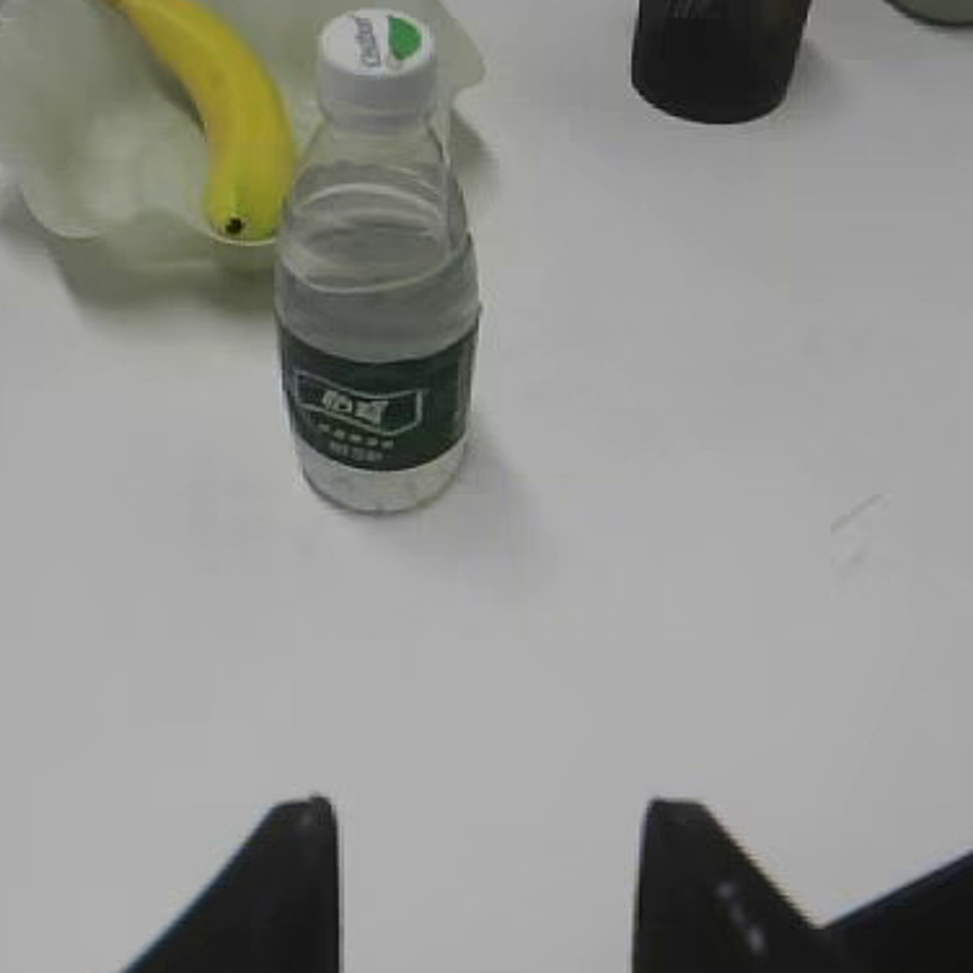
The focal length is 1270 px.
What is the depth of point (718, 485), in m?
0.466
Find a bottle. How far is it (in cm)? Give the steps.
Location: (373, 288)
Edges: (280, 261), (474, 261)
Apparent size = 474 - 280 = 194 px
Real size ≈ 5.8 cm
Depth = focal length * real size / apparent size = 1270 * 5.8 / 194 = 38.0 cm
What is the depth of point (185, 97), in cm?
58.9
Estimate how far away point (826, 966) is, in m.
0.088
